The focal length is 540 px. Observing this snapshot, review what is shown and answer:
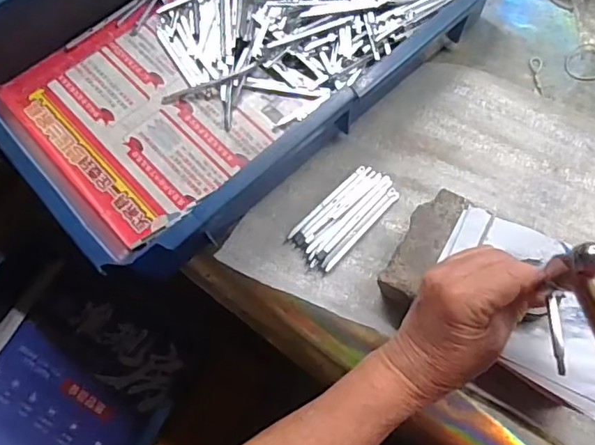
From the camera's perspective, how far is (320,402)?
1.119ft

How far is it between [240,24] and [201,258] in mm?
222

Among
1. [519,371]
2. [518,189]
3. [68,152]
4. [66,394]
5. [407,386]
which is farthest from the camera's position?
[66,394]

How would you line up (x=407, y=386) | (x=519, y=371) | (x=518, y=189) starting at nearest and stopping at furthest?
(x=407, y=386), (x=519, y=371), (x=518, y=189)

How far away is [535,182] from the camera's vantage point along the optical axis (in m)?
0.441

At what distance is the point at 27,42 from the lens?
1.615 feet

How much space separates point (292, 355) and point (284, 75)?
25.2 cm

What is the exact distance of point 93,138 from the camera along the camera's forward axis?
49.1 centimetres

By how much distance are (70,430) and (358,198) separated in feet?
1.502

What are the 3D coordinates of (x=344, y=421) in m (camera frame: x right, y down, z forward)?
(0.028, 0.114, 0.320)

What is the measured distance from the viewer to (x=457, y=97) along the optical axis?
0.462 meters

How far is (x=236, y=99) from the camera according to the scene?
19.20 inches

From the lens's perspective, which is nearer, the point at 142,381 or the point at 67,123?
the point at 67,123

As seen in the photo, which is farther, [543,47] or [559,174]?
[543,47]

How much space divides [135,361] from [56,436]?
0.369ft

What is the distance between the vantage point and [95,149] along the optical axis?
1.597ft

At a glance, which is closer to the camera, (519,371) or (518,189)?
(519,371)

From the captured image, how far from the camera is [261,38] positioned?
0.490 m

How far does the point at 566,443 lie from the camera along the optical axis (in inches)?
14.64

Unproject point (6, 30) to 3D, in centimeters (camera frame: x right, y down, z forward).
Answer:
(-24.8, -16.7, 47.1)

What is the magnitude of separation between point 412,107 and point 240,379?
1.662 ft

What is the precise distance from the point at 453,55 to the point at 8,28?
1.309ft

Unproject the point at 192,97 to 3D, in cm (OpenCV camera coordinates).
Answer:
(-9.4, -11.6, 49.1)
